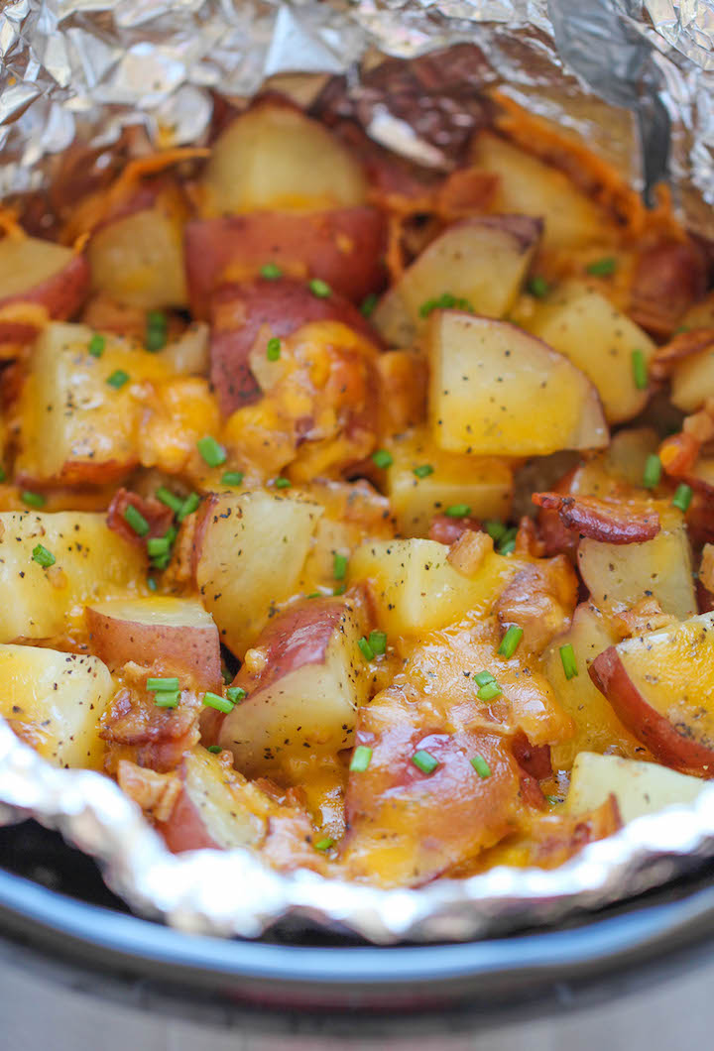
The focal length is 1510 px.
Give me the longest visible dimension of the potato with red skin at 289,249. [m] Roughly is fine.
Somewhere around 0.04 m.

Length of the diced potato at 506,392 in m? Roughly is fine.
Roughly 0.04 m.

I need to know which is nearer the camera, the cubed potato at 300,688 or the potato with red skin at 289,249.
Closer: the cubed potato

